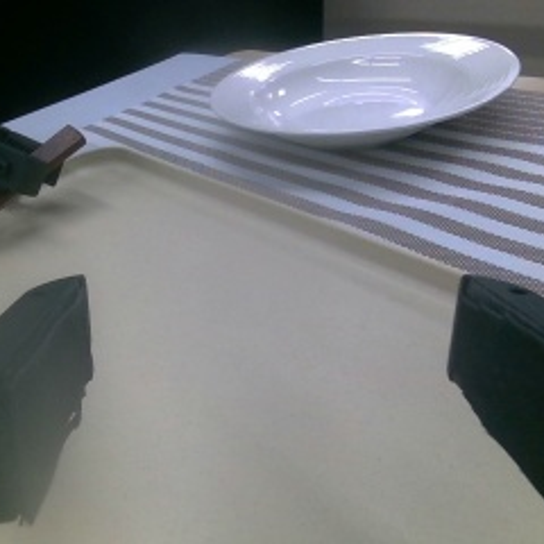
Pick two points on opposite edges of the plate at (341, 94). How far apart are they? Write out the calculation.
True size ≈ 19.4 cm
Opposite edges: (217, 112), (518, 69)
Apparent size = √((518 - 217)² + (112 - 69)²) = 304 px
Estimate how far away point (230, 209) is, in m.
0.29
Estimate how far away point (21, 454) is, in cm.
6.5
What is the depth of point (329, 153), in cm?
33.6
